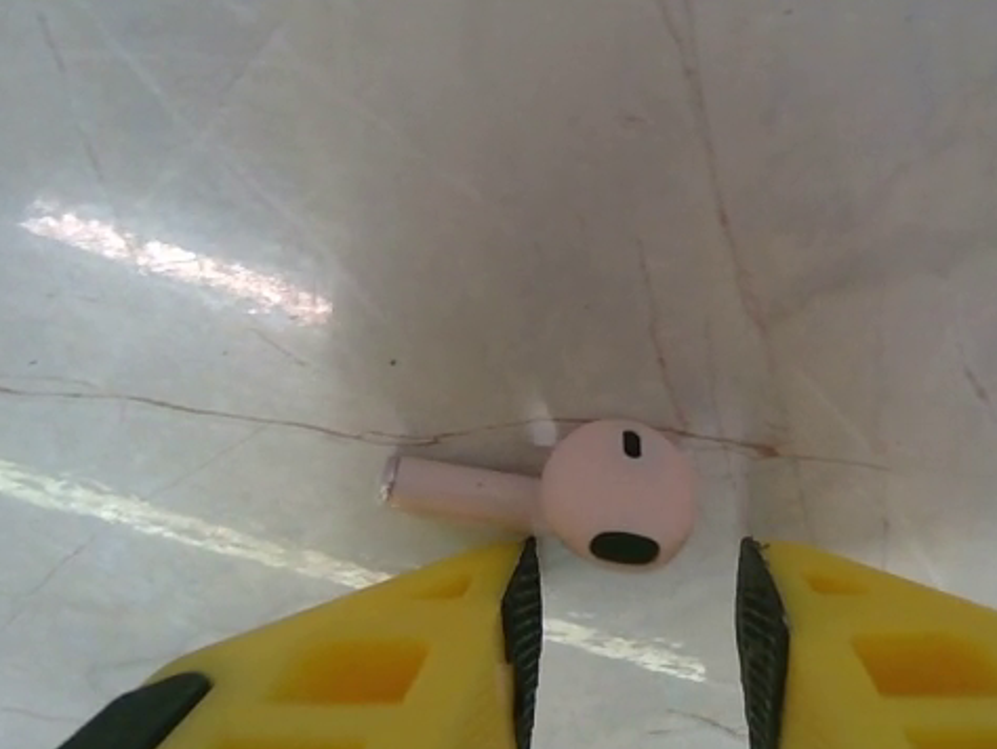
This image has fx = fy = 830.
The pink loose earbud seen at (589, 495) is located 0.6 inches from the end effector's fingertips.
